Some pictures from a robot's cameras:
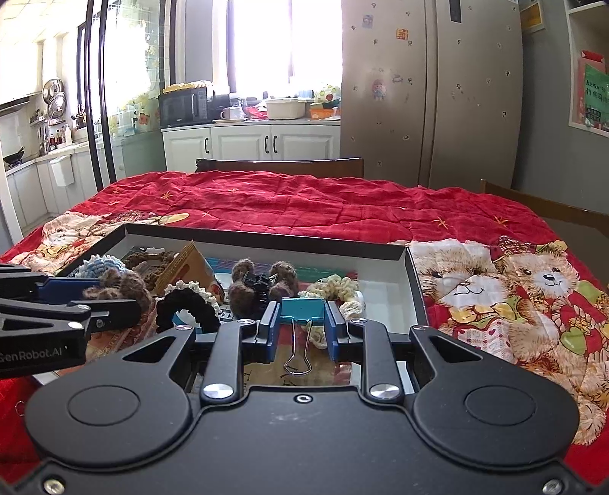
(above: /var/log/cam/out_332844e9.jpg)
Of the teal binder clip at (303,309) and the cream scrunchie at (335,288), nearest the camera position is the teal binder clip.
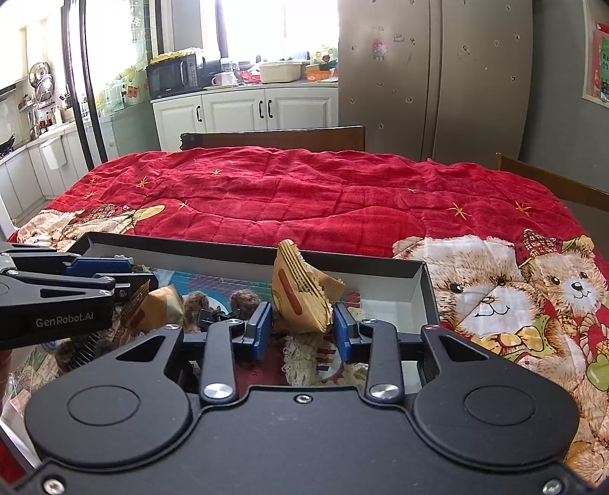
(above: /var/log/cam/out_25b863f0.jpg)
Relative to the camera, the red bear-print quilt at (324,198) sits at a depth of 340 mm.
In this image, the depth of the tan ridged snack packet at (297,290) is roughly 135 mm.
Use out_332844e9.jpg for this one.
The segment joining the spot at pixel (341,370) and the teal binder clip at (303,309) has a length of 68 mm.
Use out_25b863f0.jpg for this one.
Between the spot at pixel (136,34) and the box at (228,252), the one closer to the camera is the box at (228,252).
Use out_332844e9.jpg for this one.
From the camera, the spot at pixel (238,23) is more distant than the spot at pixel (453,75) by 794 mm.
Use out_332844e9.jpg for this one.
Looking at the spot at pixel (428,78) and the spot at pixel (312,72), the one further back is the spot at pixel (312,72).
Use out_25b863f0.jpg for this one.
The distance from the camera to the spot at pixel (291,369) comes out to 145 mm.
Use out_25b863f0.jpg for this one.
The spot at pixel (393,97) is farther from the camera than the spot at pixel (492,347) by 918 mm.
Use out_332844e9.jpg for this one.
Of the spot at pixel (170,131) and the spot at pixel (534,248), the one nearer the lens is the spot at pixel (534,248).
